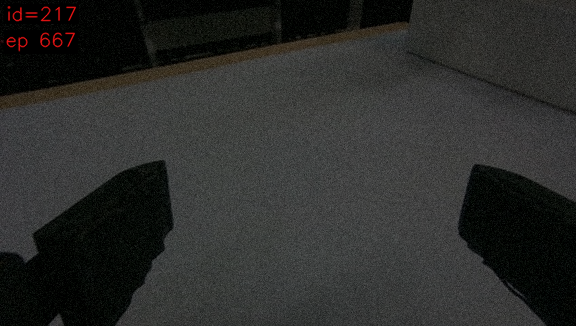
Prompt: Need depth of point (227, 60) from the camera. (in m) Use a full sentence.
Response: As far as I can tell, point (227, 60) is 0.484 m from the camera.

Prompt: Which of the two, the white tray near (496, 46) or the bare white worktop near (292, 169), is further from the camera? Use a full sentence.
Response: In terms of distance to the camera, between the white tray near (496, 46) and the bare white worktop near (292, 169) the larger belongs to the white tray.

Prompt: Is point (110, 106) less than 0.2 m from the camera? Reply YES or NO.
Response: NO

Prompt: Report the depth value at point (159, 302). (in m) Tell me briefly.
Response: From the lens, point (159, 302) is about 0.158 m away.

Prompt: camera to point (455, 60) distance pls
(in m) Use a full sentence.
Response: Relative to the camera, point (455, 60) sits at a depth of 0.404 m.

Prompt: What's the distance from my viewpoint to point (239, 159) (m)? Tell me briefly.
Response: Point (239, 159) has a depth from the camera of 0.254 m.

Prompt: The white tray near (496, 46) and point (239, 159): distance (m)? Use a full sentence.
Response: The vector from the white tray near (496, 46) to point (239, 159) has a length of 0.342 m.

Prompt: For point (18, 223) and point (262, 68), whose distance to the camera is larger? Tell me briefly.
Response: For point (18, 223) versus point (262, 68), the deeper object is point (262, 68).

